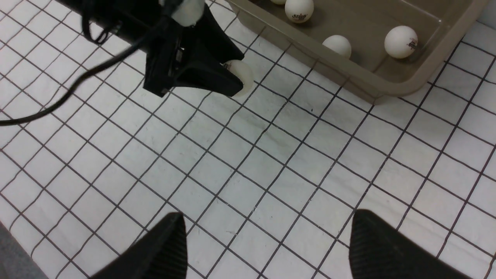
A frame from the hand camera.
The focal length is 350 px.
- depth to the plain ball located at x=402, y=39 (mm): 443
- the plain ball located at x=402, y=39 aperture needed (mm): 40
